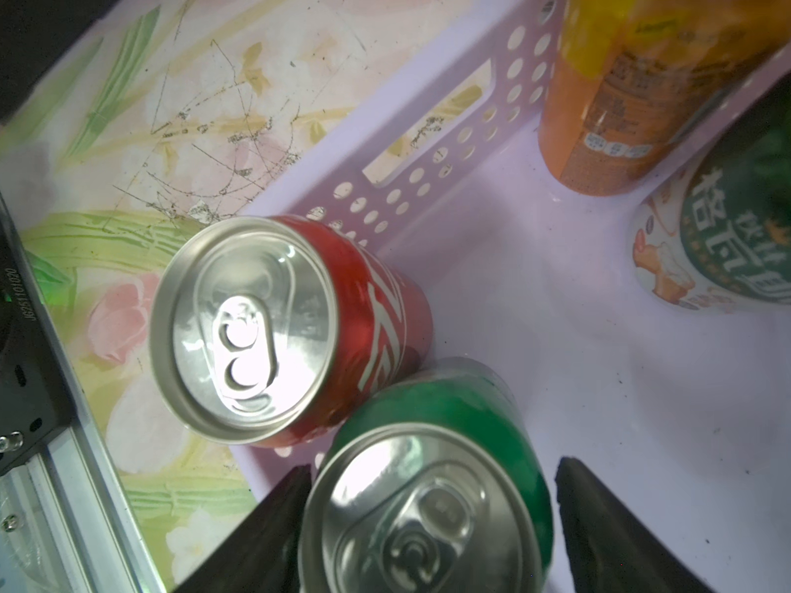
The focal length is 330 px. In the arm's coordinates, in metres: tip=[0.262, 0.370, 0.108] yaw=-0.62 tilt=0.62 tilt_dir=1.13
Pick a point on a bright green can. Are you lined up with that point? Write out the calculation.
Bright green can: at (426, 514)
Where the gripper would land if lowered straight down: (435, 479)
Offset right in the picture ~ 0.001 m
Offset up in the picture ~ 0.001 m
Picture right, in the arm's axes = (cos(yaw), sin(yaw)) = (cos(-0.62), sin(-0.62)) = (0.814, -0.581)
Picture up, in the arm's axes = (-sin(yaw), cos(yaw)) = (0.581, 0.814)
Move = offset right * picture right + offset up * picture up = 0.001 * (0.814, -0.581) + 0.001 * (0.581, 0.814) = (0.001, 0.000) m
Goal = tip + move = (0.262, 0.370) + (0.001, 0.000) = (0.263, 0.370) m
Length of the move = sqrt(0.001**2 + 0.000**2) = 0.001 m
Lined up (within 0.02 m)? 0.001 < 0.02, so yes
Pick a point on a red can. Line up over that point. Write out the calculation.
Red can: at (250, 329)
Where the gripper would land if lowered straight down: (435, 479)
Offset right in the picture ~ -0.046 m
Offset up in the picture ~ 0.039 m
Picture right, in the arm's axes = (cos(yaw), sin(yaw)) = (cos(-0.62), sin(-0.62)) = (0.814, -0.581)
Picture up, in the arm's axes = (-sin(yaw), cos(yaw)) = (0.581, 0.814)
Move = offset right * picture right + offset up * picture up = -0.046 * (0.814, -0.581) + 0.039 * (0.581, 0.814) = (-0.015, 0.058) m
Goal = tip + move = (0.262, 0.370) + (-0.015, 0.058) = (0.247, 0.428) m
Length of the move = sqrt((-0.015)**2 + 0.058**2) = 0.060 m
Lined up already (within 0.02 m)? 0.060 >= 0.02, so no
